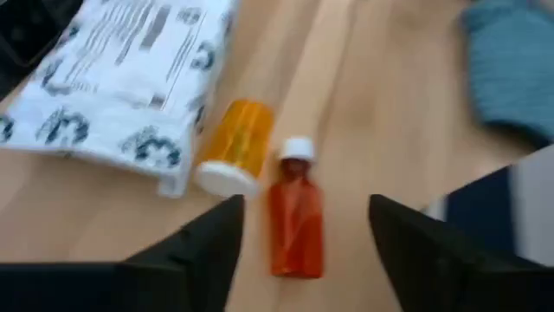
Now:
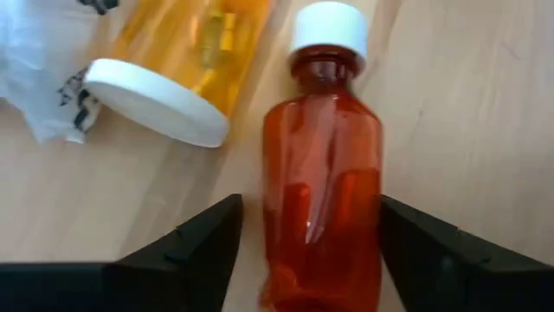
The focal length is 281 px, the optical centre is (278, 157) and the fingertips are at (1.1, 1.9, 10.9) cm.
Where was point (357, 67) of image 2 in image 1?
[309, 165]
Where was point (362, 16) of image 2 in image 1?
[311, 143]
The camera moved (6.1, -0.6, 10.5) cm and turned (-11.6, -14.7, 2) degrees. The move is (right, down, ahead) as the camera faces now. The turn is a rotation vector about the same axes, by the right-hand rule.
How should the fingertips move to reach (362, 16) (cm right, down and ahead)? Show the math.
Same point in image 1: (311, 143)
Lens distortion: small
Without the rotation = (311, 143) rotated by (11.6, 14.7, -2) degrees = (389, 79)
Disparity in y = 79 - 16 = 63 px
Pixels from centre = 79 - 157 = -78 px
Depth = (focal length · move down - pixels from centre · move ahead) / disparity = (281 · (-0.6) - (-78) · 10.5) / 63 = (-168.6 - (-819)) / 63 = 650.4 / 63 = 10.3 cm
Right of the camera = (x - centre x) · depth / focal length = (362 - 278) · 10.3 / 281 = 3.1 cm
Down from the camera = (y - centre y) · depth / focal length = (16 - 157) · 10.3 / 281 = -5.2 cm
Offset = (right, down, depth) - fingertips = (3.1, -5.2, 10.3) - (1.1, 1.9, 10.9) = (2.0, -7.1, -0.6) cm
Would closing now pinch that exact spot? no
